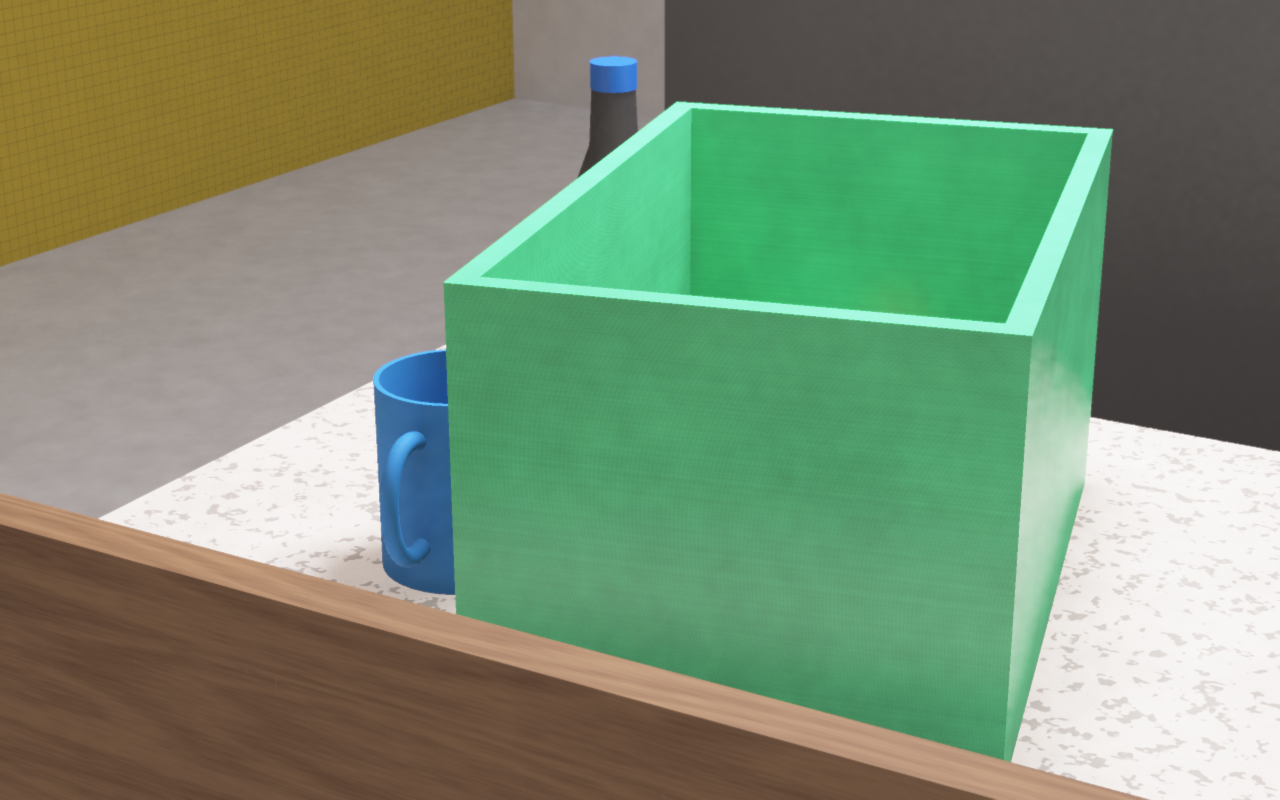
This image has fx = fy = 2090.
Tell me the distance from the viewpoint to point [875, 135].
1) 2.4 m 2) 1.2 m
2)
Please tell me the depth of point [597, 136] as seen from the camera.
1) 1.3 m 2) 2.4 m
1)
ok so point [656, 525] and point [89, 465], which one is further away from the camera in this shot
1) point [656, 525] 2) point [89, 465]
2)
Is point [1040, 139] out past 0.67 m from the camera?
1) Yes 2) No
1)
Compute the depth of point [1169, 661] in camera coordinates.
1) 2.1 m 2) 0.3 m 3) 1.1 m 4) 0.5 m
3)
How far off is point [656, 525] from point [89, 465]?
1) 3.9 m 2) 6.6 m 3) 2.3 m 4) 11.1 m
3)
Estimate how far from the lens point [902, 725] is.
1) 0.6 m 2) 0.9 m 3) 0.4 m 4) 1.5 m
2)
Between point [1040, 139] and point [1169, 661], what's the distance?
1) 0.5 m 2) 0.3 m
2)
